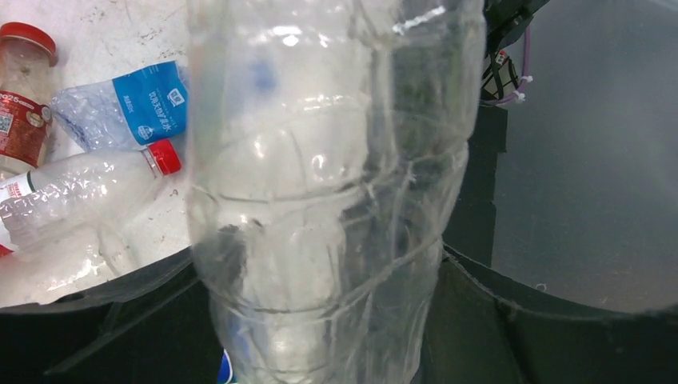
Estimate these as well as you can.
How much extra depth does pixel <612, 299> have over pixel <73, 18>? Round it.
Answer: About 6 cm.
Need to know if pixel <496, 14> is further from the camera than pixel <591, 106>. Reply YES or NO.
Answer: NO
Tell me the distance between the camera and pixel <173, 328>. Round it.
Answer: That's 9 cm.
Guess how far pixel <115, 354> is from the lens. Round it.
Answer: 7 cm.
How far away from the viewer does pixel <654, 272> sit? Round it.
Answer: It's roughly 44 cm from the lens.
